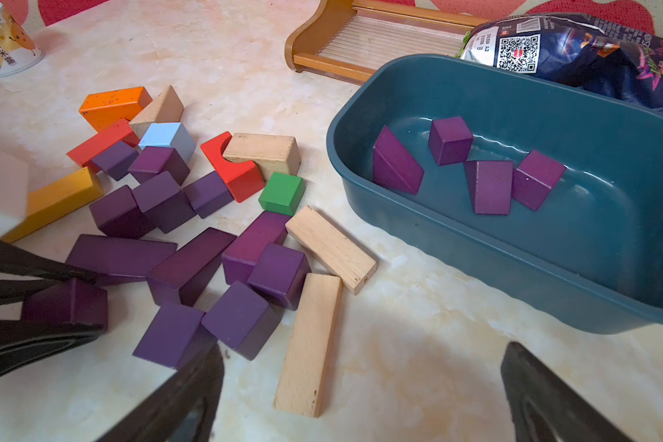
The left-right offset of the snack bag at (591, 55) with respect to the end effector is 19.0cm right.
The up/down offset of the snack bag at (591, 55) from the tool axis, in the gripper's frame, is 7.8cm up.
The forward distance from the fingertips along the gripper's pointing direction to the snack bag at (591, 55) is 20.1cm.
